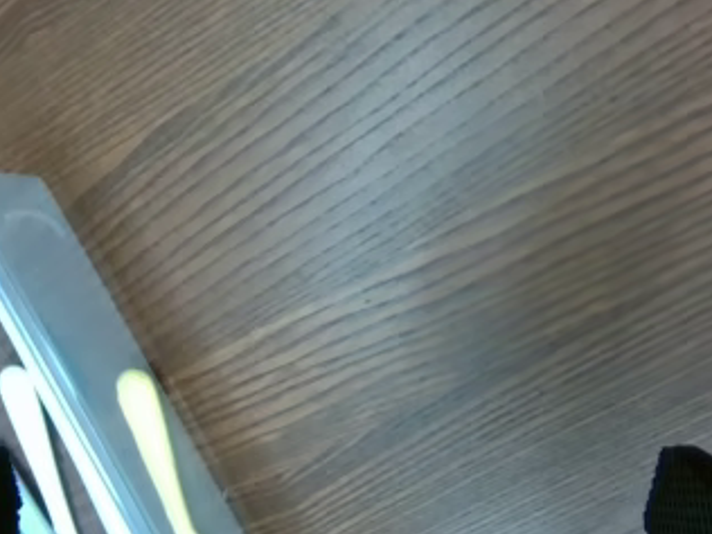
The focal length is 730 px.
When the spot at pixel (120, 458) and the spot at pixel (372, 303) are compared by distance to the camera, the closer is the spot at pixel (120, 458).
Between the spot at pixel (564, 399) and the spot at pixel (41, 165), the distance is 30.2cm.
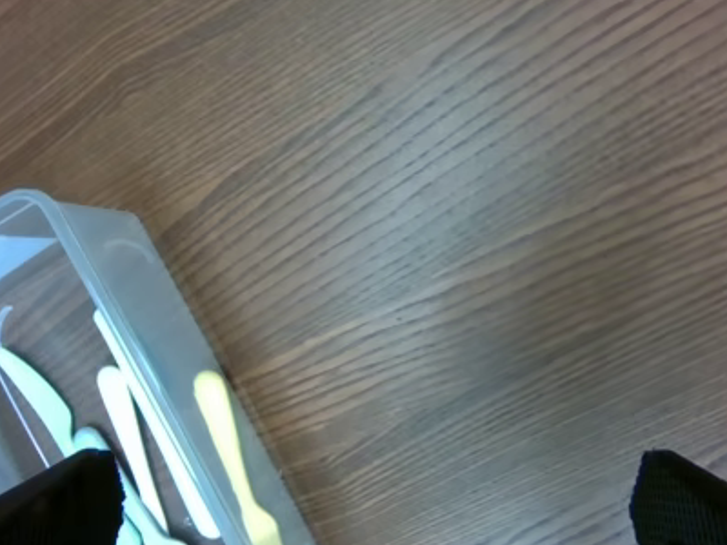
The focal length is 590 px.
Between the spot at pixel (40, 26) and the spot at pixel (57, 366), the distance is 23.8cm.
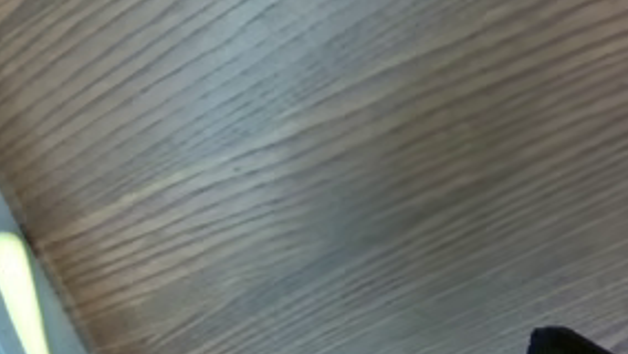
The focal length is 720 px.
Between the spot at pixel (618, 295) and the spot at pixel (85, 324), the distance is 26.9cm.
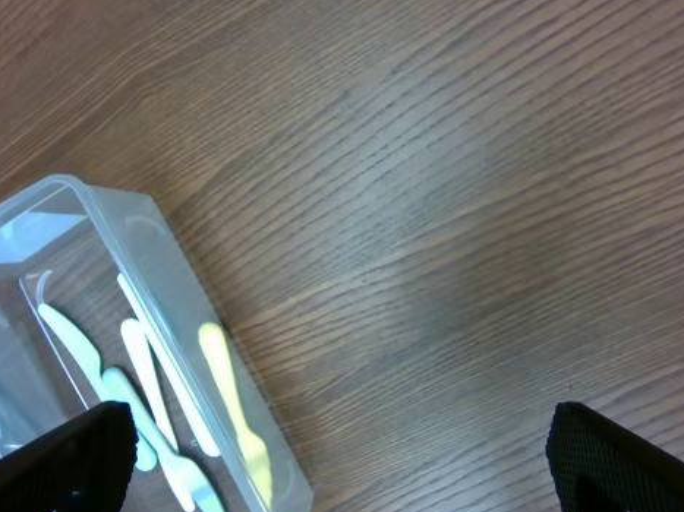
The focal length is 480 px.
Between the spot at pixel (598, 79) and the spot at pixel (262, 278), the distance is 28.2cm.
